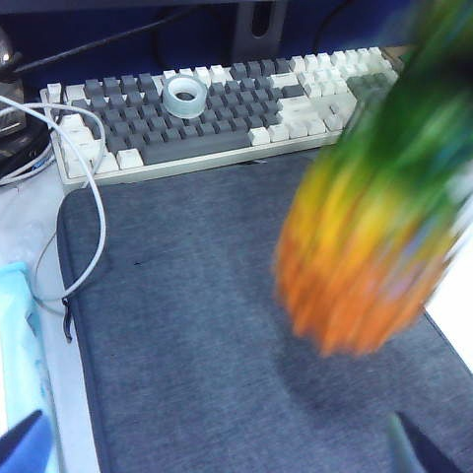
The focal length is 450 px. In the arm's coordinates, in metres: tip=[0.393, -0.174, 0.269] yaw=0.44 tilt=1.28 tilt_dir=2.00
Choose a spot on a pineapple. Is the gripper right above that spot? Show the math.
Pineapple: pixel (371, 267)
Spot straight below the gripper: below the picture
Gap right in the picture ≈ 0.067 m
Gap up in the picture ≈ 0.108 m
Picture right, in the arm's axes = (cos(yaw), sin(yaw)) = (cos(0.44), sin(0.44)) = (0.905, 0.426)
Picture up, in the arm's axes = (-sin(yaw), cos(yaw)) = (-0.426, 0.905)
Move = gap right × picture right + gap up × picture up = 0.067 × (0.905, 0.426) + 0.108 × (-0.426, 0.905) = (0.015, 0.126) m
Goal = tip + move = (0.393, -0.174) + (0.015, 0.126) = (0.408, -0.048) m
Distance to move = √(0.015² + 0.126²) = 0.127 m
Lined up (within 0.02 m)? 0.127 ≥ 0.02, so no
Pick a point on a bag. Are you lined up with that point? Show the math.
Bag: pixel (363, 248)
Spot straight below the gripper: below the picture
Gap right in the picture ≈ 0.062 m
Gap up in the picture ≈ 0.112 m
Picture right, in the arm's axes = (cos(yaw), sin(yaw)) = (cos(0.44), sin(0.44)) = (0.905, 0.426)
Picture up, in the arm's axes = (-sin(yaw), cos(yaw)) = (-0.426, 0.905)
Move = gap right × picture right + gap up × picture up = 0.062 × (0.905, 0.426) + 0.112 × (-0.426, 0.905) = (0.008, 0.128) m
Goal = tip + move = (0.393, -0.174) + (0.008, 0.128) = (0.401, -0.046) m
Distance to move = √(0.008² + 0.128²) = 0.128 m
Lined up (within 0.02 m)? 0.128 ≥ 0.02, so no
